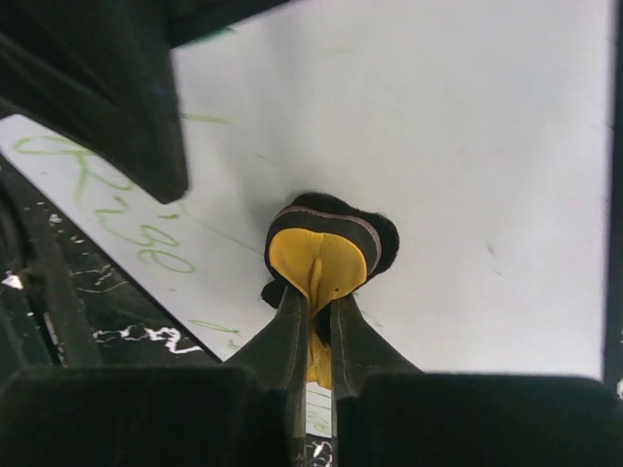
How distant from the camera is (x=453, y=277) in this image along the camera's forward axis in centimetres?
14.3

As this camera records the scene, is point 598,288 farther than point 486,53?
Yes

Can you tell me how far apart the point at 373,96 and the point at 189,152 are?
0.207 feet

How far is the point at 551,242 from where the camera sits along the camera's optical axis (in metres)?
0.120

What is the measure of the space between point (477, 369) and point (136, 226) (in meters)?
0.158

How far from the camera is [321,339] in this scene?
127mm

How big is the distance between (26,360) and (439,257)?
11.93 inches

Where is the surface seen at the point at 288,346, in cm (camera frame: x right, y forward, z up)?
(-0.5, 8.9, -2.4)

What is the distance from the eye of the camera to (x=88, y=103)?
0.395 feet

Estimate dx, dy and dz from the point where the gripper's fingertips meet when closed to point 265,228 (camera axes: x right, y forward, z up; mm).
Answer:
(-14, 3, 21)

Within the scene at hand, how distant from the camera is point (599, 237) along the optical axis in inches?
4.52

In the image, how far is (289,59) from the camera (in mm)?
103

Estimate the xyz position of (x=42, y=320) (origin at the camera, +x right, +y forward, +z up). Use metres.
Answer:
(-0.186, 0.295, -0.060)

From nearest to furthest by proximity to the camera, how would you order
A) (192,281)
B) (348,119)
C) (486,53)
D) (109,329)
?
(486,53) < (348,119) < (192,281) < (109,329)

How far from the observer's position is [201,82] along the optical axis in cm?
11.5

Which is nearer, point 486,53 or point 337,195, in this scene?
point 486,53

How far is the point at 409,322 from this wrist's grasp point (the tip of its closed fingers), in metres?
0.049

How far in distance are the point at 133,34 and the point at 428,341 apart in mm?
150

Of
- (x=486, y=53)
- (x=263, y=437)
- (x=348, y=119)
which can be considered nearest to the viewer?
(x=263, y=437)

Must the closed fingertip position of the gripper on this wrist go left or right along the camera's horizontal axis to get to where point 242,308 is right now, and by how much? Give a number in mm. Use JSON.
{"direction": "left", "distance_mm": 30}

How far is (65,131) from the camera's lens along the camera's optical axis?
126 mm

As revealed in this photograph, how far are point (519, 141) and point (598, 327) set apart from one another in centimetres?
8.3

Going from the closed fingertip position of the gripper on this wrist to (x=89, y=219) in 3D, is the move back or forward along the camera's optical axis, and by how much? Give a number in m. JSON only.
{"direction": "forward", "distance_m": 0.032}

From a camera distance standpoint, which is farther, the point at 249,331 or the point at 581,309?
the point at 249,331

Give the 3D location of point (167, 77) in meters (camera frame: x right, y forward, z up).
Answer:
(-0.037, 0.111, 0.041)

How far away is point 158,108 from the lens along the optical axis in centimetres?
11.5
